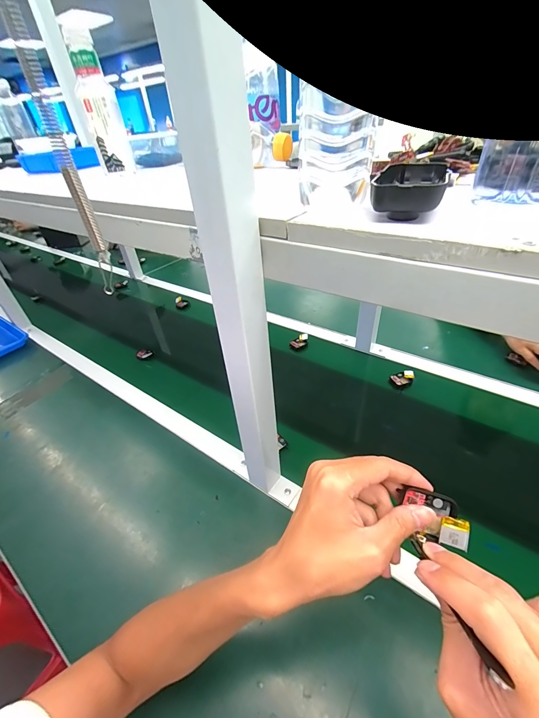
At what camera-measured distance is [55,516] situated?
50.2 centimetres

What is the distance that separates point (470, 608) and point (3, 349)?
3.602ft

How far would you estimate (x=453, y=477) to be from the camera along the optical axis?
77.3cm

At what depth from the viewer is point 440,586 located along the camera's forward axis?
17.8cm

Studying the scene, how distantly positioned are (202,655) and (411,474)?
0.257 meters

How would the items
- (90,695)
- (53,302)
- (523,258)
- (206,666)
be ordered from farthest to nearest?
(53,302)
(206,666)
(90,695)
(523,258)

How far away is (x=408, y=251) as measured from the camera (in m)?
0.220

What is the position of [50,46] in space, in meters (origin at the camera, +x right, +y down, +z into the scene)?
(-0.601, -0.859, 0.845)

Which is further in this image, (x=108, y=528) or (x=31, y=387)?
(x=31, y=387)

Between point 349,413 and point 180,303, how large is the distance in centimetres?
65.3

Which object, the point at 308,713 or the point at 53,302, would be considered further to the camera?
the point at 53,302

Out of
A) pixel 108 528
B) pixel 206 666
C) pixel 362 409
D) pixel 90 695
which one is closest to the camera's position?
pixel 90 695

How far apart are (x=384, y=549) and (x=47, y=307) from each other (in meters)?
1.378

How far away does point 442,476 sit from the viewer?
0.786 meters

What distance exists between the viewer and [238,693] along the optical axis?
340 mm

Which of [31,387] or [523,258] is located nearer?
[523,258]

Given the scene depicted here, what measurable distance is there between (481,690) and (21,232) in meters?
2.505

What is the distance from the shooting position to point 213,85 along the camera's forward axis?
0.653ft

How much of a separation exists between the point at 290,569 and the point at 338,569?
36mm

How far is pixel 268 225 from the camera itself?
0.914ft

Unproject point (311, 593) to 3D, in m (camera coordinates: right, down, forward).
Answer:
(0.029, 0.163, 0.214)

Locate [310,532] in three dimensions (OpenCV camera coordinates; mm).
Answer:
(30, 127, 225)

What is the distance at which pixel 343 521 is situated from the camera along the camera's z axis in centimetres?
22.1
